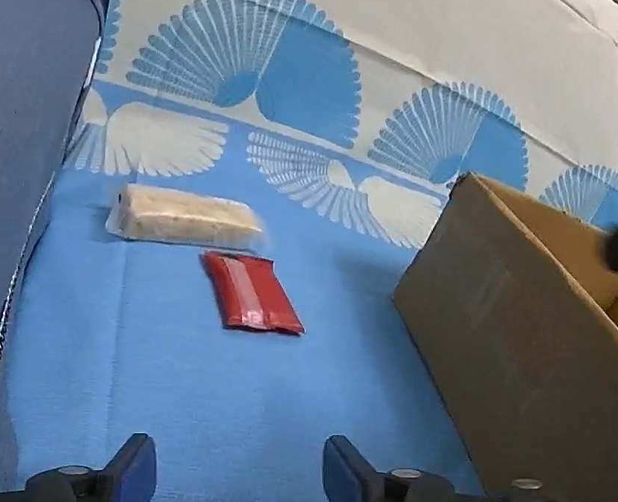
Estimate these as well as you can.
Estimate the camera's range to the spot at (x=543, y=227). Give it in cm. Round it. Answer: approx. 47 cm
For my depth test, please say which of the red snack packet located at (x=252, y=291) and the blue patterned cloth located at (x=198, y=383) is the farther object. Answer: the red snack packet
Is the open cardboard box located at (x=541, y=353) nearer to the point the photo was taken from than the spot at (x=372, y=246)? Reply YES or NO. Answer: YES
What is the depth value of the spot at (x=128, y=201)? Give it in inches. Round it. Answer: approx. 15 in
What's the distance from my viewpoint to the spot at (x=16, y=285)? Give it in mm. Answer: approx. 278 mm
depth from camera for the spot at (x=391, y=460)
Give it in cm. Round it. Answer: approx. 31 cm
